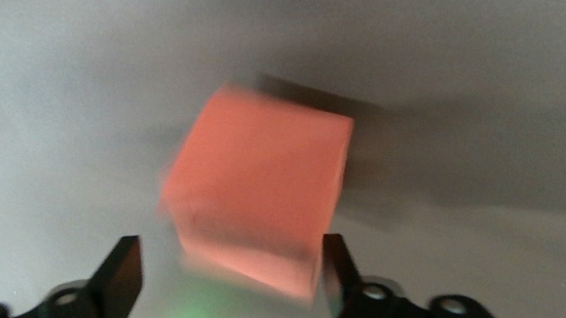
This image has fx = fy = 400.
Vertically, in the gripper's view, how far is the orange block @ <261, 192> from the jaws' center line in meters? A rough figure will do. up: 0.03 meters
Compute the depth of the orange block @ <261, 192> in camera coordinates. I need it in meters. A rough figure will do. 0.14 meters
In the photo, does the orange block @ <261, 192> appear to the left of the hand? Answer yes or no. no
